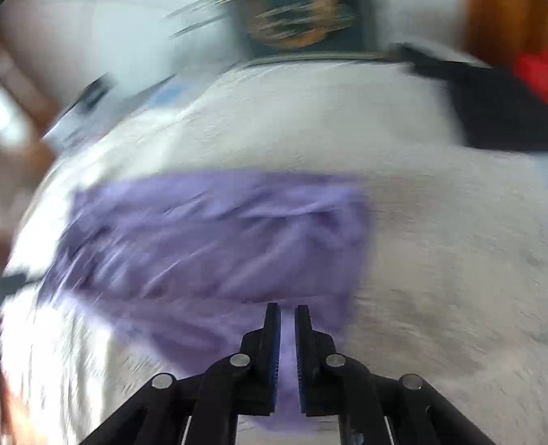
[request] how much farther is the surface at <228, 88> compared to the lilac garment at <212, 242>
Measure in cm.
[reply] Approximately 14.8 centimeters
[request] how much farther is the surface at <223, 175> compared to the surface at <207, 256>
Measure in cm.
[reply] Approximately 4.2 centimeters
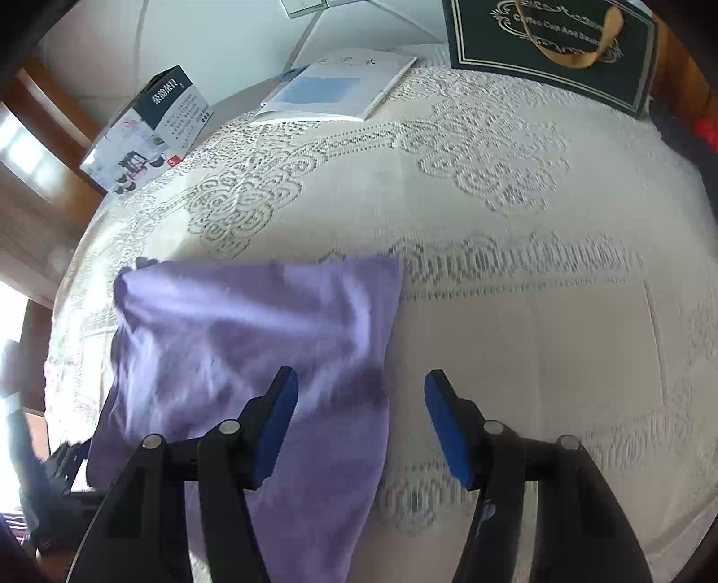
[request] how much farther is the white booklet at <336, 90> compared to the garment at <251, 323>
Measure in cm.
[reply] Approximately 8.0 centimeters
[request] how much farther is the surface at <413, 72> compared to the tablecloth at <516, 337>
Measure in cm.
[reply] Approximately 11.5 centimeters
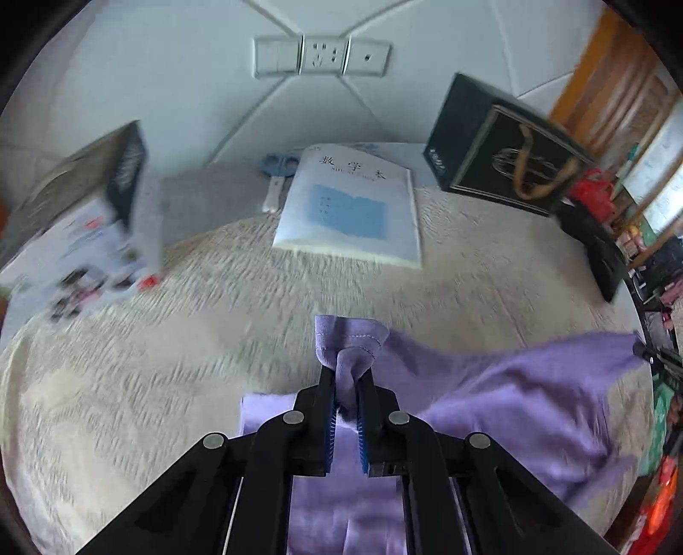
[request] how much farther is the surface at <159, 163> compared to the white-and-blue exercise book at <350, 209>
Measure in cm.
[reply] Approximately 5.3 centimeters
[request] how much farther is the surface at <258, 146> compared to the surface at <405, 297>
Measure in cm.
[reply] Approximately 15.4 centimeters
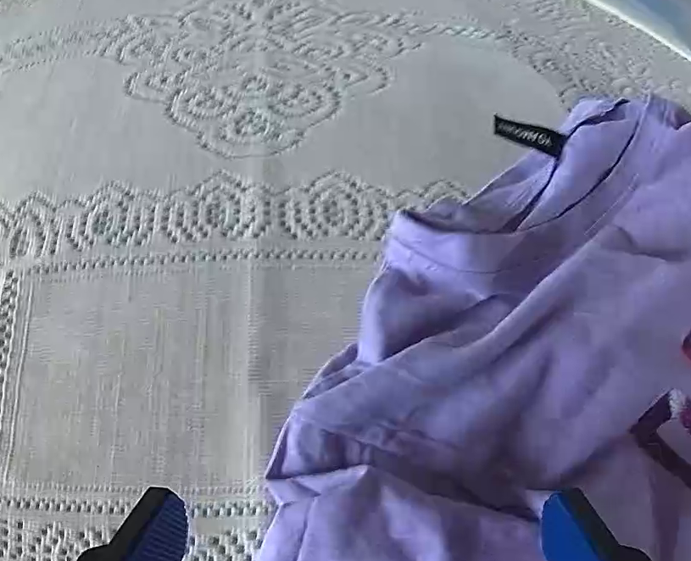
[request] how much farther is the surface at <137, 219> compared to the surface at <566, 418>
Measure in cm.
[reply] Approximately 3.6 centimeters
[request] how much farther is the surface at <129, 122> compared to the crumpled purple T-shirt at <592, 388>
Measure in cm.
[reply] Approximately 5.6 centimeters
